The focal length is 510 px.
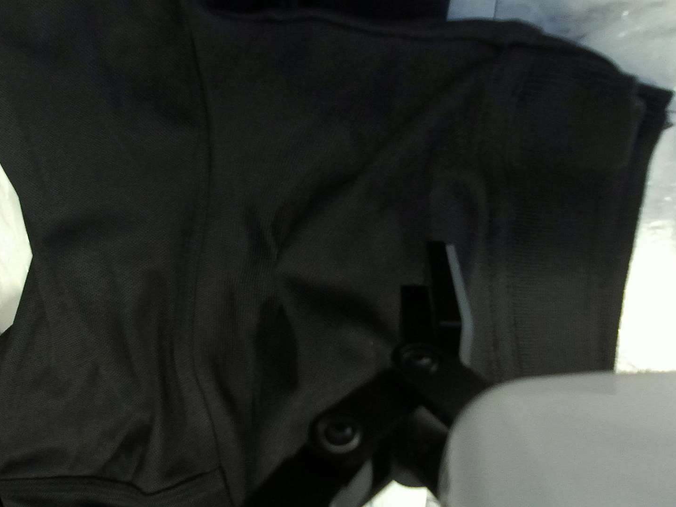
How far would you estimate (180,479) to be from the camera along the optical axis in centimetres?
22.4

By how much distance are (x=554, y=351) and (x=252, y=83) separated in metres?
0.140

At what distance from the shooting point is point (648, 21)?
0.449ft

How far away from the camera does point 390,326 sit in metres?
0.184

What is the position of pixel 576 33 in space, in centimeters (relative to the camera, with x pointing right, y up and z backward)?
(7.0, 6.4, -14.4)

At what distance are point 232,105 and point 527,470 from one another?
15.5 centimetres

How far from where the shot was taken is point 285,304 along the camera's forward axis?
7.74 inches

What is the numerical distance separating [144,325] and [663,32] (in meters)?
0.217

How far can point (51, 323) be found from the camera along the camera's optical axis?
23.7cm

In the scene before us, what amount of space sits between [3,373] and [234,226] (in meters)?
0.145

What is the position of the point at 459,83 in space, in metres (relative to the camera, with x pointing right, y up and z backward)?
(0.038, 0.052, -0.155)

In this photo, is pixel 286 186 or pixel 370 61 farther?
pixel 286 186

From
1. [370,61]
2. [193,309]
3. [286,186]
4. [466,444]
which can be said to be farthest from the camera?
[193,309]

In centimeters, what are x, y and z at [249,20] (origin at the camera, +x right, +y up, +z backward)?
(-2.8, 7.5, -16.8)

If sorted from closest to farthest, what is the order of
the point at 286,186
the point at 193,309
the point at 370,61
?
the point at 370,61 < the point at 286,186 < the point at 193,309

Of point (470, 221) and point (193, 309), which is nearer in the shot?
point (470, 221)

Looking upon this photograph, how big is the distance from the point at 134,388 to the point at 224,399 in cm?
4.8

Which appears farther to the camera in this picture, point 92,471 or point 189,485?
point 92,471

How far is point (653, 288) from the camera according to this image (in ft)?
0.537

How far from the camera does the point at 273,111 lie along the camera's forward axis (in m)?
0.177

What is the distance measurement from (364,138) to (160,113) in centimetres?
7.7

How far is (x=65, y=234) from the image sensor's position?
22.1 centimetres

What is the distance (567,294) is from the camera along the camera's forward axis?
0.542 ft
